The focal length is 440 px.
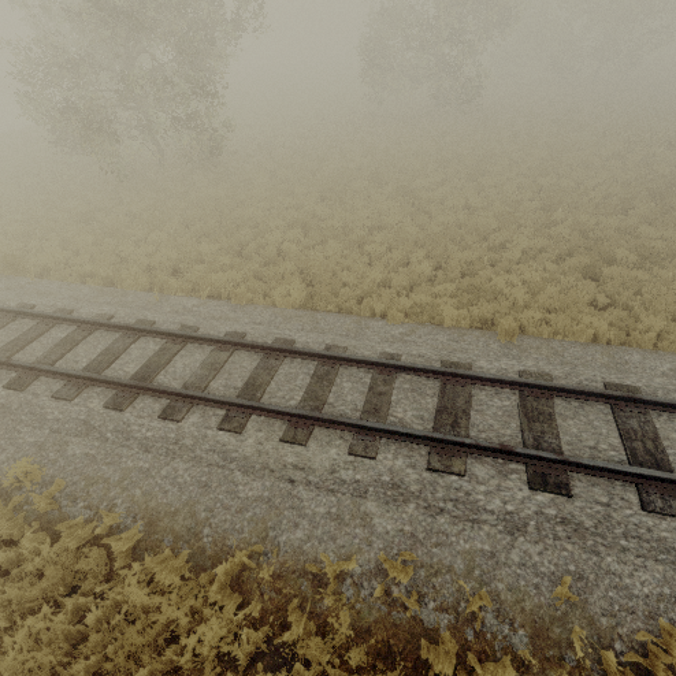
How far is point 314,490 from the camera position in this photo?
6.25 m

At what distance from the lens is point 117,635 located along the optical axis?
5.38 meters

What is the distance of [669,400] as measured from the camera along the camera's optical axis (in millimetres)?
6809

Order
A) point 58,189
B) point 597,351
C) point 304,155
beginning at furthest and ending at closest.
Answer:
point 304,155
point 58,189
point 597,351

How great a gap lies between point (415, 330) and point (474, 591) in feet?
17.1

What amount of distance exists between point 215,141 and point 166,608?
18.3m

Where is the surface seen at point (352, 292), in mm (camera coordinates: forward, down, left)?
(11198, -1175, -377)

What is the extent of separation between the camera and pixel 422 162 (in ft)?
65.1

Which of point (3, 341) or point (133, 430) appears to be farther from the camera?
point (3, 341)

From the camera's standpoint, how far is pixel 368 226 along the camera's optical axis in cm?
1489

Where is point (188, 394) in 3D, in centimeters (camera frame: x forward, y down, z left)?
(743, 96, 252)

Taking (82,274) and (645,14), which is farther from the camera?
(645,14)

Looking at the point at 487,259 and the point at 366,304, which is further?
the point at 487,259

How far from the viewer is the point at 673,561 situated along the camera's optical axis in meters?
5.19

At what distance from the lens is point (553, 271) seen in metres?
11.8

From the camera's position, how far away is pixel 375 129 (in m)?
26.0

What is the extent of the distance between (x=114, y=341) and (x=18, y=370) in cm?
169

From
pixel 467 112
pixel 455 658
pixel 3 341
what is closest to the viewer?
pixel 455 658

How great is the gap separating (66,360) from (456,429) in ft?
24.6

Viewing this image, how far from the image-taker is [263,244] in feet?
44.6

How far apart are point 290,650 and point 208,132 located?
762 inches
